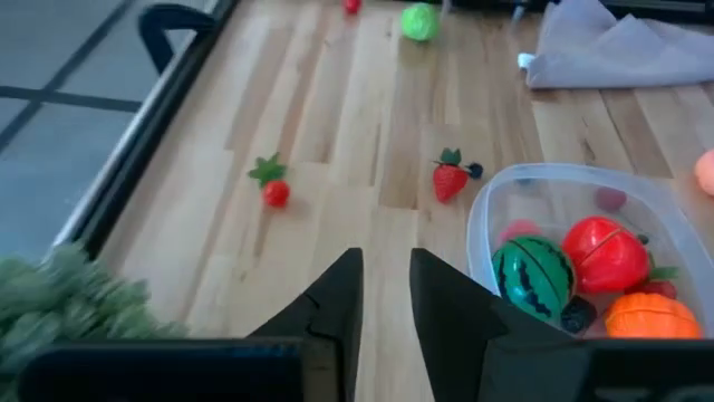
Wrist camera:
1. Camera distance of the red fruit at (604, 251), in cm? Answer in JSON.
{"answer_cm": 25.3}
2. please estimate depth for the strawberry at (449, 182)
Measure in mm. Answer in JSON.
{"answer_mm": 333}
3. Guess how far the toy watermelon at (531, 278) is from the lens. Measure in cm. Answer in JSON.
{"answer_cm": 24.1}
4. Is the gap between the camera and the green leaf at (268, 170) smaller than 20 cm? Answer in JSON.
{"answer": false}
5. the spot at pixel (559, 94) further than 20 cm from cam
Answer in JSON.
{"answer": true}
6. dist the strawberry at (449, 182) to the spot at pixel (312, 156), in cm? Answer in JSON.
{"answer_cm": 14.0}
